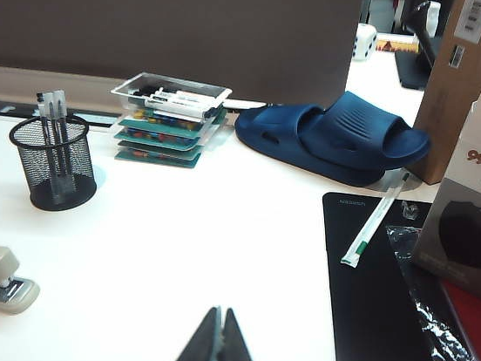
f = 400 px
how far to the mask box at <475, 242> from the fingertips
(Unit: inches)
about 15.4 in

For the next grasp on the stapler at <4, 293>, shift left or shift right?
left

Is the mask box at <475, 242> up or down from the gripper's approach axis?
down

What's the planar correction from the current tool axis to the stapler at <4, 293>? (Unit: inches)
9.8 in to the left, 9.2 in down

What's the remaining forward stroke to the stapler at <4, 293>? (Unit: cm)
about 20.2 cm

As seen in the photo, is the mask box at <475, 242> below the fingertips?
no

